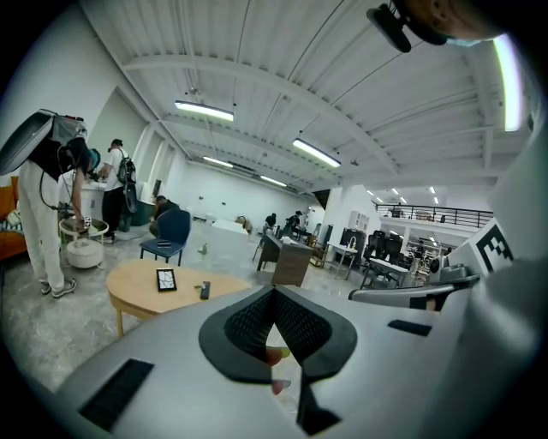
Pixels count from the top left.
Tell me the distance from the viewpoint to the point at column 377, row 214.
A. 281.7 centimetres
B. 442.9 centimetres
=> B
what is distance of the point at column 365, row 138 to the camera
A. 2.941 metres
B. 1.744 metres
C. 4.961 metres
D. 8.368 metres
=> B
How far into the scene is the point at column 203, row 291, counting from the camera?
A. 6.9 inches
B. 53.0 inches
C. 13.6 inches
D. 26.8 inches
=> D
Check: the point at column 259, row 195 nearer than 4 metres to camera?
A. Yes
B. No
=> B
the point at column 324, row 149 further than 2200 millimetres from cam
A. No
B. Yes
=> B
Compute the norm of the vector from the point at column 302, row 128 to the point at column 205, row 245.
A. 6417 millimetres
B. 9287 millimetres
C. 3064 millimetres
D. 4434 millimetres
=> C
